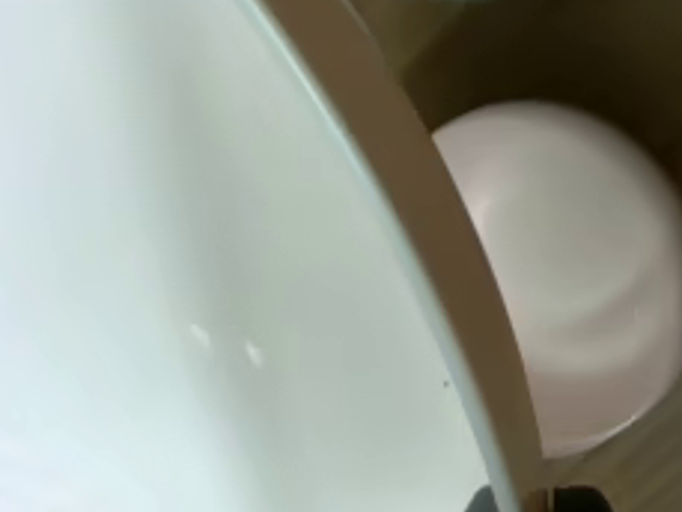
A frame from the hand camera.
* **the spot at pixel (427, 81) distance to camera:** 15.1 inches
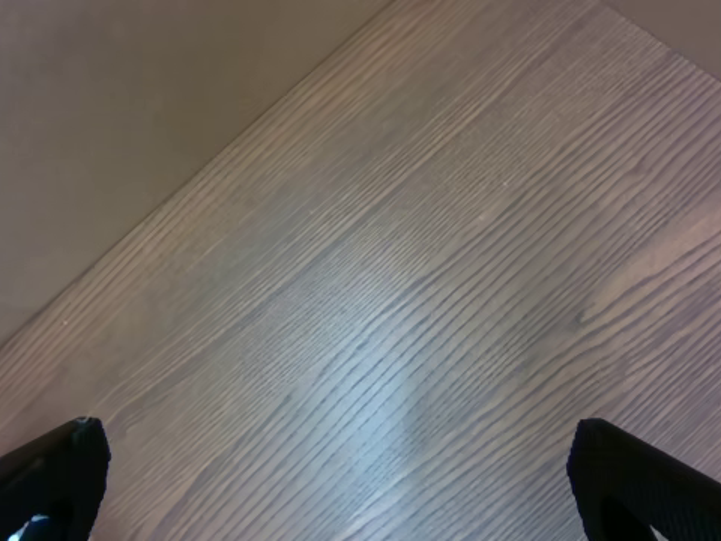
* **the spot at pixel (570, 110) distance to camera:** 19.4 inches
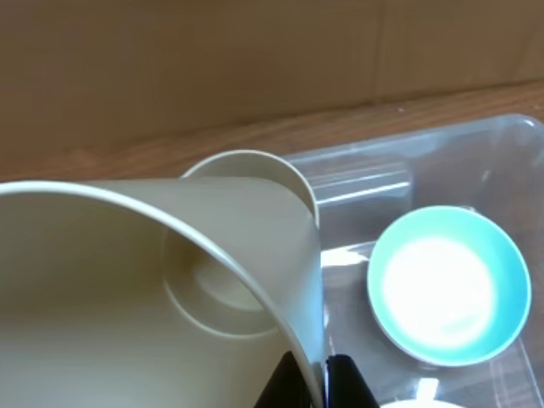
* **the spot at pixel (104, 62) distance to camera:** 16.0 inches
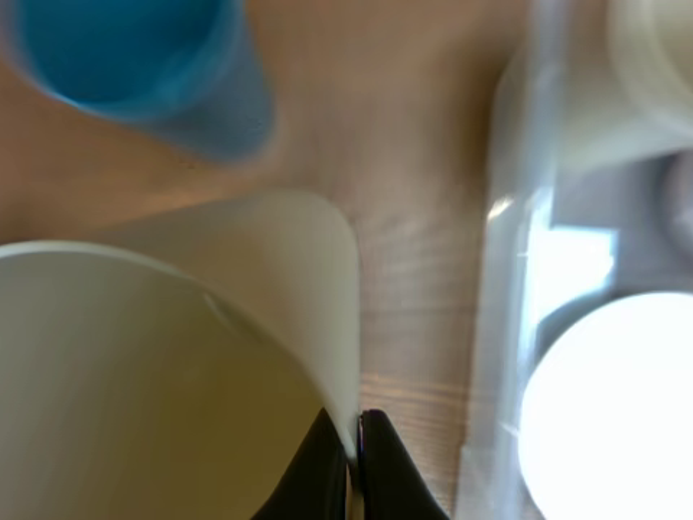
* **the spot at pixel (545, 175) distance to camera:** 8.1 inches
